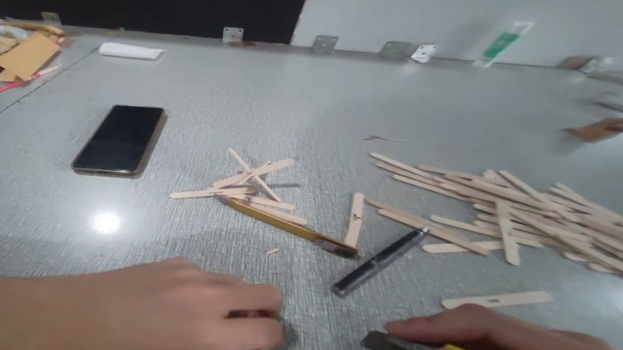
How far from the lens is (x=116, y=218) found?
0.211m

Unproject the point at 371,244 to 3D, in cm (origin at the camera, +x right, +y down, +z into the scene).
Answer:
(4.9, 8.5, 29.2)

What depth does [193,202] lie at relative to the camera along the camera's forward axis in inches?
10.07

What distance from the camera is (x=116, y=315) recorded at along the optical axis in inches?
4.38

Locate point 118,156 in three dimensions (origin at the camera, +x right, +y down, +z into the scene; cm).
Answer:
(-21.6, -2.9, 26.0)

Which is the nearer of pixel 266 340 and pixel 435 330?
pixel 266 340

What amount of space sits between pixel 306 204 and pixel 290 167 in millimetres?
66

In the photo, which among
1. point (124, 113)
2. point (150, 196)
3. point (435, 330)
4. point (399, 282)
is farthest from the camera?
point (124, 113)

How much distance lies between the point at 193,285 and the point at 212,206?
0.132 meters

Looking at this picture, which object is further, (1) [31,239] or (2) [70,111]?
(2) [70,111]

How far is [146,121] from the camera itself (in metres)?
0.313

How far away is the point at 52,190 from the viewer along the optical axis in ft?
0.667

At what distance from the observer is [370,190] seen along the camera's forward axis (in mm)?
351

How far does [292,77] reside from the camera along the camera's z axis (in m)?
0.538

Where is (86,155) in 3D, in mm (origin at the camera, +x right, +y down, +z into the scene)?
(-251, -30, 245)

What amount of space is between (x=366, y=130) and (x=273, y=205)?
233mm

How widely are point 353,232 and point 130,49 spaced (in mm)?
614

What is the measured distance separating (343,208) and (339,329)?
5.51 inches

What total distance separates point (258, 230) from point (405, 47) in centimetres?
69.7

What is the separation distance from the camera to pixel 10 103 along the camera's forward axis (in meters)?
0.267

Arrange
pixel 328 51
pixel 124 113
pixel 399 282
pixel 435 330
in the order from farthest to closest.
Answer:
1. pixel 328 51
2. pixel 124 113
3. pixel 399 282
4. pixel 435 330

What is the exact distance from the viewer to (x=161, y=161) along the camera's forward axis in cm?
28.4

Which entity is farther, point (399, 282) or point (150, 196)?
point (399, 282)
